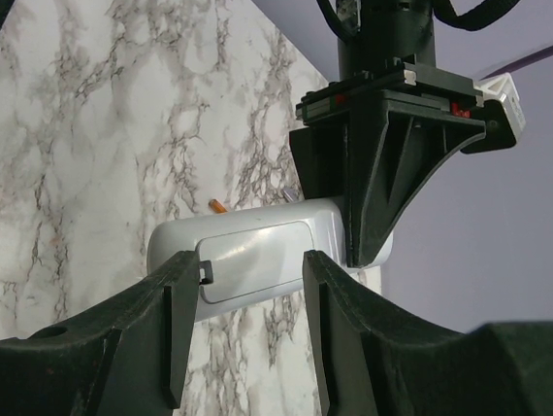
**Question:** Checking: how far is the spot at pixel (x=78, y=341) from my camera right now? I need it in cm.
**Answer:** The camera is 6.2 cm from the spot at pixel (x=78, y=341).

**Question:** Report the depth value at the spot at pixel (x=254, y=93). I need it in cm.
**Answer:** The spot at pixel (x=254, y=93) sits about 57.0 cm away.

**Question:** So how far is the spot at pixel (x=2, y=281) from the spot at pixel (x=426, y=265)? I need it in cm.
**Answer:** ~68.4 cm

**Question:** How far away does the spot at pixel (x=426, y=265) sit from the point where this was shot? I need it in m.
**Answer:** That's 0.743 m.

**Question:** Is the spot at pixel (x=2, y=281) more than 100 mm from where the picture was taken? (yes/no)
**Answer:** Yes.

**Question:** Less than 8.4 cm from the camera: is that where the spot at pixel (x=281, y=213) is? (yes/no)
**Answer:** No.

